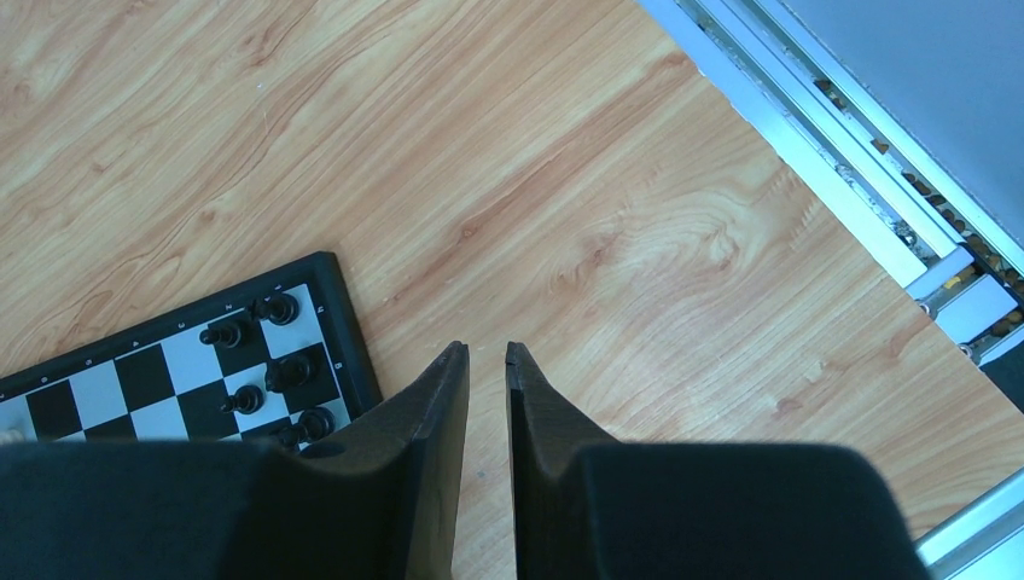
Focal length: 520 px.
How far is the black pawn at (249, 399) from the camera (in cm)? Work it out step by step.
Physical span ≈ 2.0 cm
Endpoints: (225, 399), (263, 399)
Span in the image = 263 - 225 = 38 px
Distance = focal length * physical span / span in the image = 520 * 2.0 / 38 = 27.4 cm
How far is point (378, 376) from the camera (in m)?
0.29
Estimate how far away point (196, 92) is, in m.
0.31
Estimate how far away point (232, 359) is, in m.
0.29
